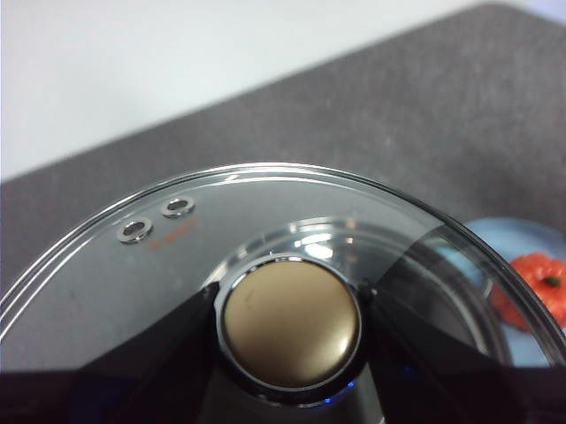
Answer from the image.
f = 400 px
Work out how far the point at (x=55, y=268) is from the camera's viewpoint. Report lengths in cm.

It's roughly 16.9 centimeters from the lens.

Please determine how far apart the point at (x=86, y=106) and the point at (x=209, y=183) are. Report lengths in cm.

Straight line: 55.6 centimeters.

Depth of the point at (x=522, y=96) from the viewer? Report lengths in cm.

Roughly 71.3 centimeters from the viewpoint.

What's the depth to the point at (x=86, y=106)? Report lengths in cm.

Estimated at 65.0 centimeters.

